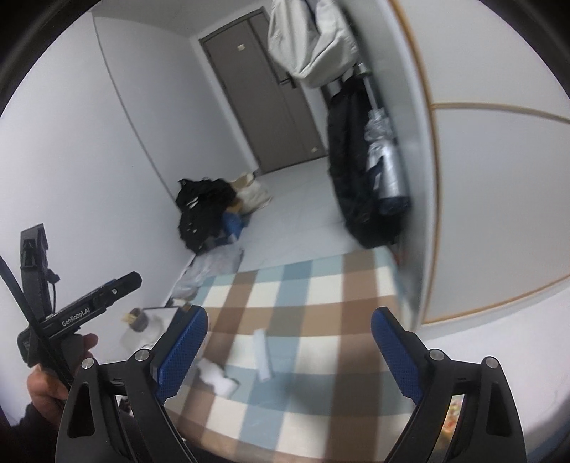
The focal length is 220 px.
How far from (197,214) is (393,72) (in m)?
1.219

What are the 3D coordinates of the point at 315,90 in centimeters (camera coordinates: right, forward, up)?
(24.9, 185.1, 160.1)

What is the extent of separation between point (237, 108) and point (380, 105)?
228.8 centimetres

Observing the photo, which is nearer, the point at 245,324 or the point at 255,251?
the point at 245,324

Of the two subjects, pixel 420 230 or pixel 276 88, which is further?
pixel 276 88

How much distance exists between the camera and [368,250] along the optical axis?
40.6cm

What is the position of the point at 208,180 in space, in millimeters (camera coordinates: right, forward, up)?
(-601, 1475, 482)

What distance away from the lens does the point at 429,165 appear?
0.257m

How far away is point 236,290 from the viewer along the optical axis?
0.462 meters

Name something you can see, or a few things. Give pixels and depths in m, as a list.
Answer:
- paper strip (262, 356): 0.314 m
- crumpled tissue (219, 379): 0.284 m
- checked tabletop (314, 289): 0.390 m

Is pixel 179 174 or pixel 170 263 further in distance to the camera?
pixel 179 174

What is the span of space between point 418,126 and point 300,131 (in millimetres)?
2242

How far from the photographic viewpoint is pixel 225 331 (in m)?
0.384

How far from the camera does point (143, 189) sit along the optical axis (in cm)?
108.0

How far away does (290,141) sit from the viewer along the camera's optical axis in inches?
89.99

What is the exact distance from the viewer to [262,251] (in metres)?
1.309

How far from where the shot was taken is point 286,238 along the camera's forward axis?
4.347 feet

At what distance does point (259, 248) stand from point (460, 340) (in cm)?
115.7
